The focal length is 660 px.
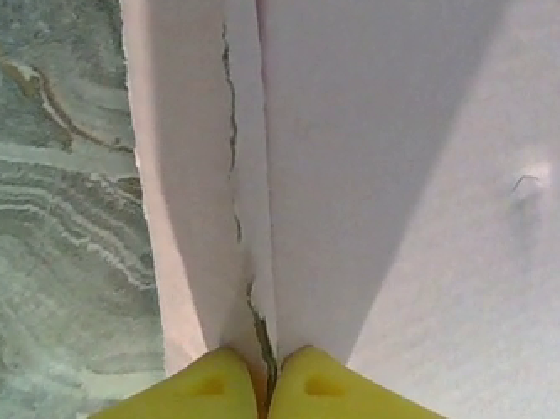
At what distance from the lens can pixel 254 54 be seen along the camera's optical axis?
7.7 centimetres

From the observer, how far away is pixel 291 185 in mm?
85

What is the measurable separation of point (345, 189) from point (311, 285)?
0.014 meters

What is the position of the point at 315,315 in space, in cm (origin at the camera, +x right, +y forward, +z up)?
(0.5, 9.4, -1.5)

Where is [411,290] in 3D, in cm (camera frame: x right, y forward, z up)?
(2.1, 10.7, -1.2)

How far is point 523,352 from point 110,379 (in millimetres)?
80

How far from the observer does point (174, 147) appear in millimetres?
91

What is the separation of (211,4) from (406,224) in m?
0.046

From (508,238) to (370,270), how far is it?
1.38 inches

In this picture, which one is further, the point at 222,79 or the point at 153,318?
the point at 153,318

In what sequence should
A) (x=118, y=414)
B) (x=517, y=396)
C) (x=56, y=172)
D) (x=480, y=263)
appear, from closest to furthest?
(x=118, y=414)
(x=56, y=172)
(x=480, y=263)
(x=517, y=396)

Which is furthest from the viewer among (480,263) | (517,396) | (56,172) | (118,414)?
(517,396)

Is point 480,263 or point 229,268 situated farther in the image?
point 480,263

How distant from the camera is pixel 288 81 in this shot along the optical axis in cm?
8.1

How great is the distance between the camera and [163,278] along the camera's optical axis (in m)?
0.105

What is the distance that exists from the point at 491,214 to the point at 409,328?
2.5 centimetres

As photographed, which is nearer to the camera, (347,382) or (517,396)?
(347,382)

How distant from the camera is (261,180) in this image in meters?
0.083

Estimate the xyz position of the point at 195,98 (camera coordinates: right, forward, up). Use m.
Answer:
(-0.011, 0.083, 0.014)

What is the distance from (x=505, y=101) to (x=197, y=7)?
5.7 centimetres

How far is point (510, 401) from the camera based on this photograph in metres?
0.137

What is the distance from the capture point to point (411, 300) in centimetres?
10.7

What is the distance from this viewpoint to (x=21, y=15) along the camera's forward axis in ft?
0.283
